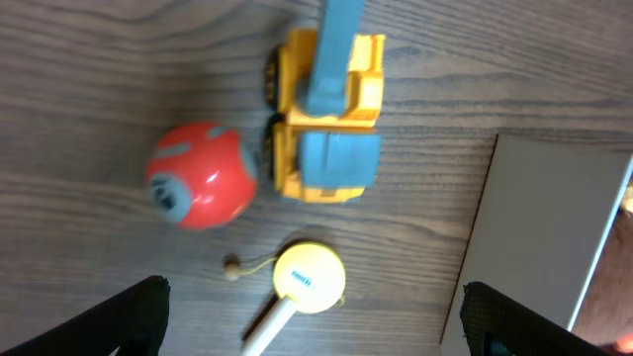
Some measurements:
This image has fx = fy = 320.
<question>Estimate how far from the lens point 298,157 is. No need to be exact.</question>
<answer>157 millimeters</answer>
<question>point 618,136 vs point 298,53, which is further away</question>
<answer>point 618,136</answer>
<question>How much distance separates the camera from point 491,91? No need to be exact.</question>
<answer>234 millimeters</answer>
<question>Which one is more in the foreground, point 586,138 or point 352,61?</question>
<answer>point 352,61</answer>
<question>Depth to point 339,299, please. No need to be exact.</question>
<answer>251 millimeters</answer>
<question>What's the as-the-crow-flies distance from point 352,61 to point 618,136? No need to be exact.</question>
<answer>263 millimeters</answer>
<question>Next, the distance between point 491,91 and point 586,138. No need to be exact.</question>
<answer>102 millimeters</answer>
